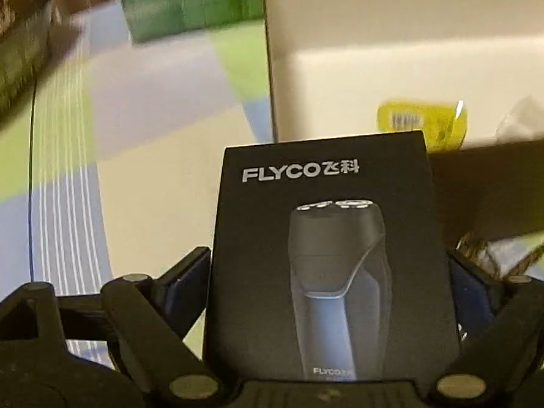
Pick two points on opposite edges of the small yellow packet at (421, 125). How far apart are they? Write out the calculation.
True size: about 7.8 cm
Opposite edges: (377, 125), (466, 126)
Size in the image = sqrt((466 - 377)^2 + (126 - 125)^2) = 89 px
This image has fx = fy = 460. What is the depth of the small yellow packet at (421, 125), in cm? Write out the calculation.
Depth = focal length * true size / size in the image = 460 * 7.8 / 89 = 40.3 cm
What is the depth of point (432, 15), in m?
0.449
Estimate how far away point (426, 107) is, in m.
0.389
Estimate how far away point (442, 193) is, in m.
0.257
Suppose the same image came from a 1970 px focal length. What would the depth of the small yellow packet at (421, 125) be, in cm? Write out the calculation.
Depth = focal length * true size / size in the image = 1970 * 7.8 / 89 = 172.7 cm
